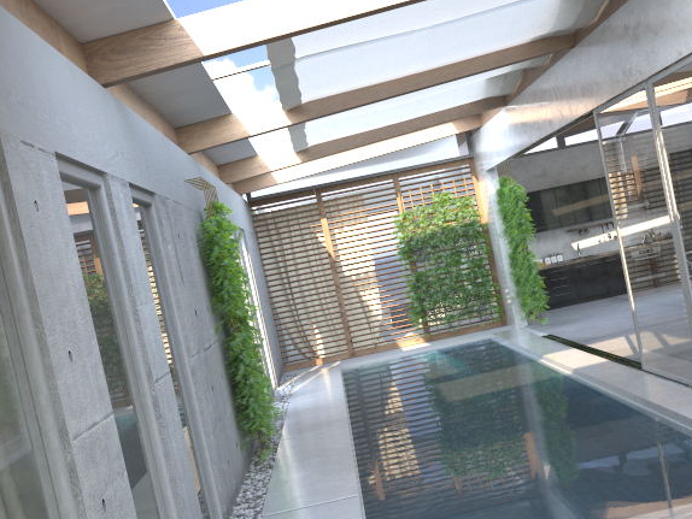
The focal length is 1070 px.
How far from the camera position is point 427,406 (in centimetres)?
1195

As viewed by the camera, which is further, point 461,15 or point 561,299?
point 561,299

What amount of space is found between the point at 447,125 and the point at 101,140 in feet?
39.5

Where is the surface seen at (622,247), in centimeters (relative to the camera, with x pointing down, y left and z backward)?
(-13, -282, -1078)

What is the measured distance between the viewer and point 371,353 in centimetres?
1912

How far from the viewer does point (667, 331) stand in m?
9.82

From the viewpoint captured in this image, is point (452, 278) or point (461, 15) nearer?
point (461, 15)

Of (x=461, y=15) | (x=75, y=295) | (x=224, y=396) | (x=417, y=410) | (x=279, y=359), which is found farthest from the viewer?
(x=279, y=359)

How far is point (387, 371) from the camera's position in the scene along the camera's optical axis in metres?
16.3

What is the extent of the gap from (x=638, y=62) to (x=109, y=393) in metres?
5.81

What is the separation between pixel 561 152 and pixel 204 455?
47.5 feet

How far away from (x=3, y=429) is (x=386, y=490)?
4909 mm

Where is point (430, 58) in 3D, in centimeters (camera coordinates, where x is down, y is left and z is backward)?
(-187, -80, -1005)

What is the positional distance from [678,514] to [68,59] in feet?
13.7

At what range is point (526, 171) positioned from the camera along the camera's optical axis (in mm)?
20853

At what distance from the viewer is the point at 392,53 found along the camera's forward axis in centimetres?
963

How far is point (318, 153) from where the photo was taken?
1528 centimetres

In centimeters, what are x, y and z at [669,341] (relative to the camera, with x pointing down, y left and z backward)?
(76, -303, -981)

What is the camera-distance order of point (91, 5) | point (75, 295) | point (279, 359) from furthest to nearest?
point (279, 359)
point (91, 5)
point (75, 295)

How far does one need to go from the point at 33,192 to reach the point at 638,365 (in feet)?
27.0

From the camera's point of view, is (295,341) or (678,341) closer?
(678,341)

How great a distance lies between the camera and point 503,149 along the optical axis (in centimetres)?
1615

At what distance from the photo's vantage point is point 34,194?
175 inches
